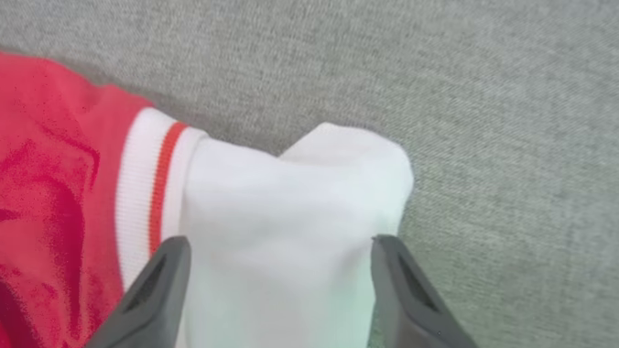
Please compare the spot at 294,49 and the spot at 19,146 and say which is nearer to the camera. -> The spot at 19,146
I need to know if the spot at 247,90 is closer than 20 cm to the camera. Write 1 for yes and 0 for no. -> 1
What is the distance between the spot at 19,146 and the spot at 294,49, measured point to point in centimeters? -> 9.2 cm
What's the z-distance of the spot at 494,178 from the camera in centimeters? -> 15.5 cm
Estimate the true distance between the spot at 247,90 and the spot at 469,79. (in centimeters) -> 7.6 cm
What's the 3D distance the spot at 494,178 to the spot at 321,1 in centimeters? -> 8.5 cm
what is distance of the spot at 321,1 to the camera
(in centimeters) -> 16.4 cm
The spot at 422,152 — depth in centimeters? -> 15.4 cm
